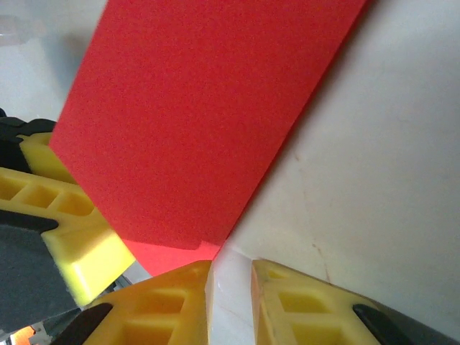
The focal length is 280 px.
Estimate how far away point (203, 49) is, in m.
0.06
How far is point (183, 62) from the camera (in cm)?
6.2
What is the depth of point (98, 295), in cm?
10.5
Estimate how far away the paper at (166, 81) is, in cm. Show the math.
Physical span ≈ 5.2 cm
Opposite edges: (92, 37), (279, 149)
Span in pixels = √((279 − 92)² + (149 − 37)²) = 218 px
Depth = focal length × physical span ÷ span in pixels = 280 × 5.2 ÷ 218 = 6.7 cm
